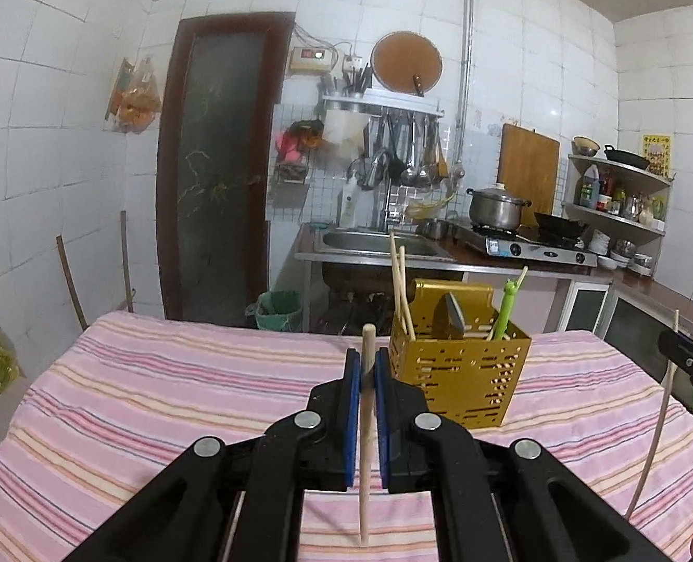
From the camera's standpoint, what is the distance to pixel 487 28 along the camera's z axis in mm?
1273

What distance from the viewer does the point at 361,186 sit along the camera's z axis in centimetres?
148.0

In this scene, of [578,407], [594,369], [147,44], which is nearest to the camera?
[578,407]

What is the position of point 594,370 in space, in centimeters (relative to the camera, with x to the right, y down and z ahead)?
(45.1, 16.6, 44.3)

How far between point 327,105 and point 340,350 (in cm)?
123.7

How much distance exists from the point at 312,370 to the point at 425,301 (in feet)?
0.614

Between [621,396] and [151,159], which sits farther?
[151,159]

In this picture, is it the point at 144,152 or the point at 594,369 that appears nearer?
the point at 594,369

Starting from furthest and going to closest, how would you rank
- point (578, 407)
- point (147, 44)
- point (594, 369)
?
point (147, 44) > point (594, 369) > point (578, 407)

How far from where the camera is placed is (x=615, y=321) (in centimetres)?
118.7

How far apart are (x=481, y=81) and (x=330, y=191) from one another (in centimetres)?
103.4

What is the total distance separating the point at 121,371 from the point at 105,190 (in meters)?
1.413

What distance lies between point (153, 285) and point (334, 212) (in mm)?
1123

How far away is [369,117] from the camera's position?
53.17 inches

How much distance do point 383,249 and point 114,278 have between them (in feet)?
4.726

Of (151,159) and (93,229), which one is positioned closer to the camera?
(93,229)

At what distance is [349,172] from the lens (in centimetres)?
149.7

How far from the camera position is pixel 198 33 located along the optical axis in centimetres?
119.1

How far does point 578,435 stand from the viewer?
12.05 inches

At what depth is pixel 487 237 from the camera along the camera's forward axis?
1.191 meters

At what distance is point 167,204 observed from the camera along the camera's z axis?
1.498 meters

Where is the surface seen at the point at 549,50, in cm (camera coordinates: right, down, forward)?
(123.9, -145.9, 131.6)

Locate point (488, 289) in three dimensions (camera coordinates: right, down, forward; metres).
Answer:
(0.175, 0.010, 0.373)
